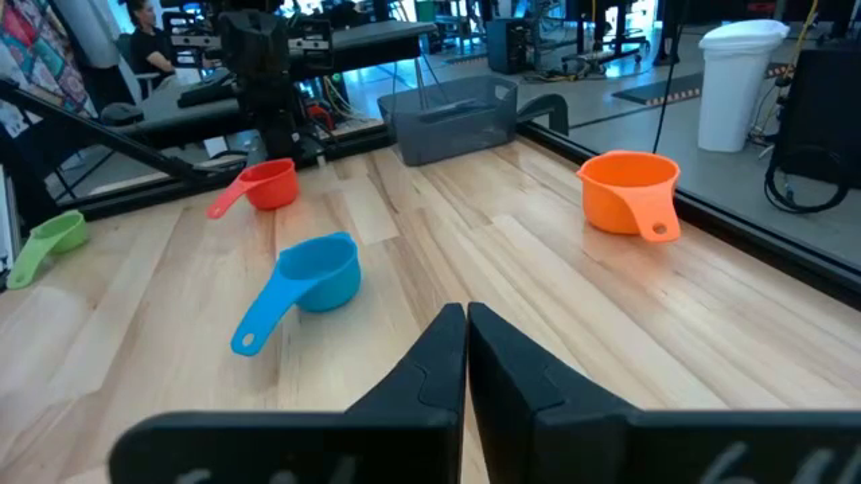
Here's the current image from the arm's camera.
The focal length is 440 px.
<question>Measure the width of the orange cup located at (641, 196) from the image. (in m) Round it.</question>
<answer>0.08</answer>
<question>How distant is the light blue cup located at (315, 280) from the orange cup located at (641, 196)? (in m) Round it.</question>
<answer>0.28</answer>
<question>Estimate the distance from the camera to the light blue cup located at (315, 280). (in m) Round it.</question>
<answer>0.35</answer>
